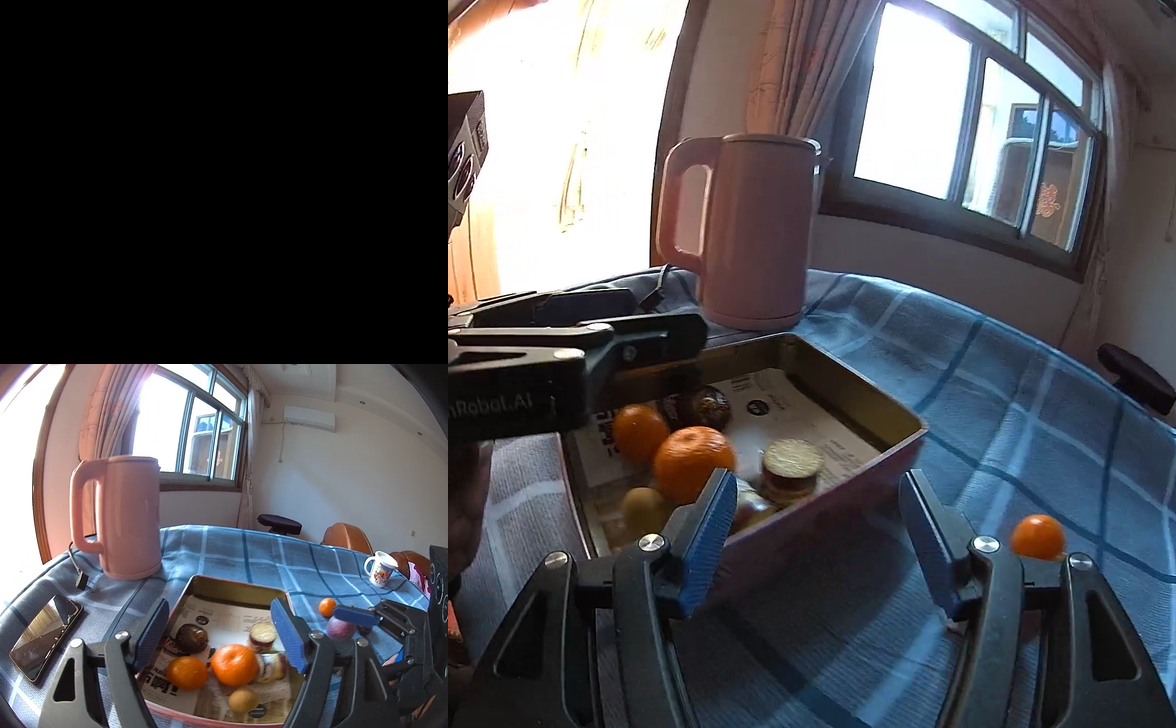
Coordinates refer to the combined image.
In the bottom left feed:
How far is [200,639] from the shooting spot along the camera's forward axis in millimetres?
177

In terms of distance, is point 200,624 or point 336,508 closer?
point 200,624

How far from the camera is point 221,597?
0.27 metres

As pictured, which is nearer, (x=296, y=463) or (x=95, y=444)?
(x=95, y=444)

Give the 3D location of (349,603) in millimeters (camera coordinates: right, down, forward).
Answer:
(299, 110, 297)

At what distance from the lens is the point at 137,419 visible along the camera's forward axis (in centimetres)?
73.0

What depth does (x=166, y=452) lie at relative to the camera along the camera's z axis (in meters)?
1.17

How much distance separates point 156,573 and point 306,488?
2.50 m

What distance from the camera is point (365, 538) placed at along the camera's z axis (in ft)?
3.63

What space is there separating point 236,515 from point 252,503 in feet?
1.29

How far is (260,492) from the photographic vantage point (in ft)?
8.19

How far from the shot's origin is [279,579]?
0.36 metres

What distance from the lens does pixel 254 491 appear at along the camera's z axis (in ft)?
8.31

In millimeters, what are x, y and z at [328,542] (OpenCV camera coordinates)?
(1273, -149, 1702)

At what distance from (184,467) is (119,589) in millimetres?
1462

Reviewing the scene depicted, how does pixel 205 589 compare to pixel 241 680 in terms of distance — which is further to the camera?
pixel 205 589

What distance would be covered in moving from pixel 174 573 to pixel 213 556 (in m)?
0.10
